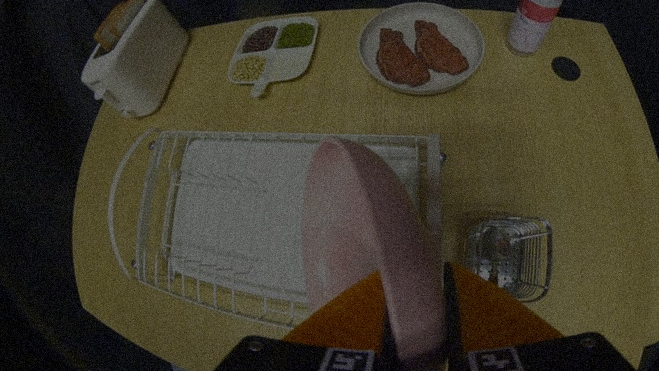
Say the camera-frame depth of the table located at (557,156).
around 13.6 inches

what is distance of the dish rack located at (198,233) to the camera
around 17.2 inches

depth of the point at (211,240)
around 16.9 inches

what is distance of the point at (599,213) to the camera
around 12.0 inches

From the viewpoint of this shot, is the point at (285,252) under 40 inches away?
yep

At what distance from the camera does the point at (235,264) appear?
around 16.2 inches

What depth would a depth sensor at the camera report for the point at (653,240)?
around 10.4 inches

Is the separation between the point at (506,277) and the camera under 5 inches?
nope

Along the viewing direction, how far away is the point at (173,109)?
around 20.8 inches

